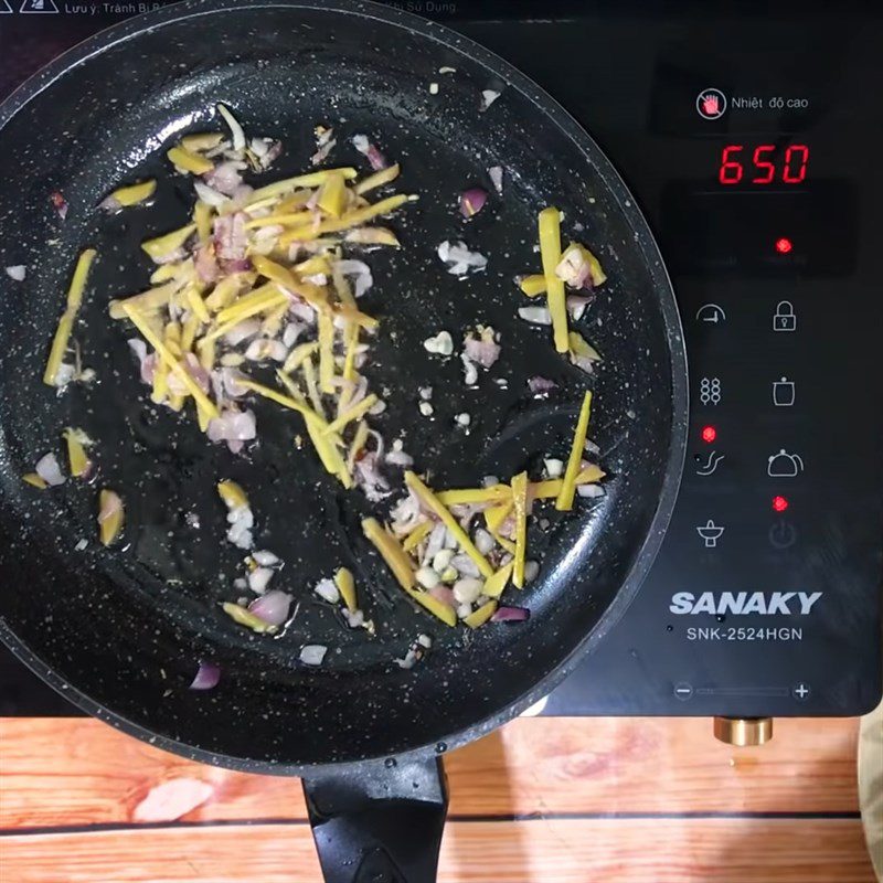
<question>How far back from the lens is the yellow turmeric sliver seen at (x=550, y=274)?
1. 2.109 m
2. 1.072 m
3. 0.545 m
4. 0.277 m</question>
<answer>3</answer>
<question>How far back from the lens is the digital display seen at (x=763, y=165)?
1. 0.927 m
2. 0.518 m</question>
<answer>2</answer>
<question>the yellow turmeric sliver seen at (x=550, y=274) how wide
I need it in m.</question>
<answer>0.007 m.</answer>
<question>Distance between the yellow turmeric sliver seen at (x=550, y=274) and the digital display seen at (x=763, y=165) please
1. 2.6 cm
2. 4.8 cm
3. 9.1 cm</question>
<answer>3</answer>
